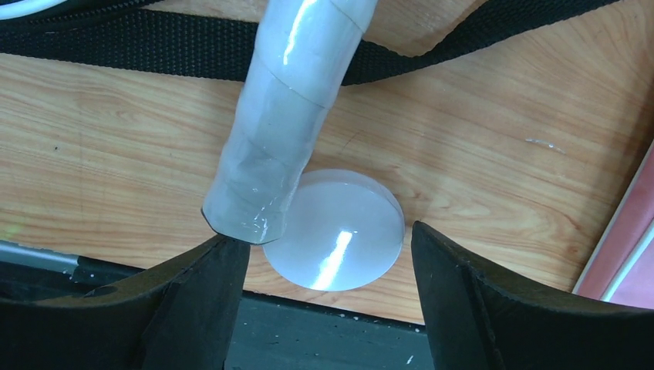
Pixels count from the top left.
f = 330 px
Q1. Is the claim 'the thin white round lid is nearer the camera than the white tube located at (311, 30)' true?
Options: no | yes
A1. no

Q2. If y increases upward from the bottom of the image, is the y of the white tube minus the y of the thin white round lid positive or negative?
Options: negative | positive
A2. positive

Q3. In a re-render with exponential distance fog, which would show weaker contrast, the white tube or the thin white round lid?
Options: the white tube | the thin white round lid
A3. the thin white round lid

Q4. If the photo is revealed on screen with a downward wipe, which of the thin white round lid or the white tube shows up first?
Options: the thin white round lid | the white tube
A4. the white tube

